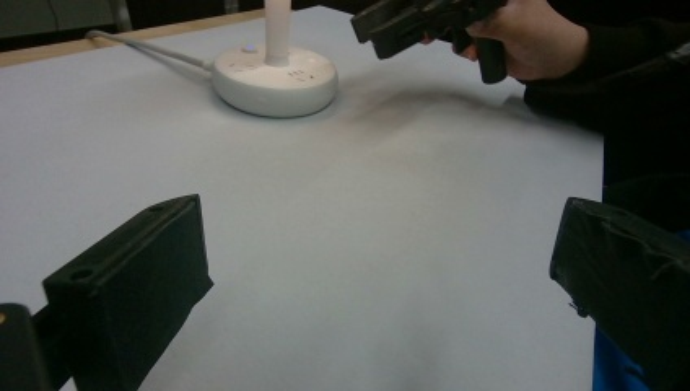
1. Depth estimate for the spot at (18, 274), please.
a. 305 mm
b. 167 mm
b. 167 mm
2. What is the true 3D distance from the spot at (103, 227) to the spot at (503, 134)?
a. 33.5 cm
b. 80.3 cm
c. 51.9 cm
a. 33.5 cm
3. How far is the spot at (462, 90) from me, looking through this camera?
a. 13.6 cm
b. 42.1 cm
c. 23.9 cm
b. 42.1 cm
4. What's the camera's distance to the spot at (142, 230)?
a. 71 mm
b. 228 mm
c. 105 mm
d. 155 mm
a. 71 mm
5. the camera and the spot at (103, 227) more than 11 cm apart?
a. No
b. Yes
b. Yes
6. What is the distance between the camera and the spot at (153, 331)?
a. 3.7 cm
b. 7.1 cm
b. 7.1 cm
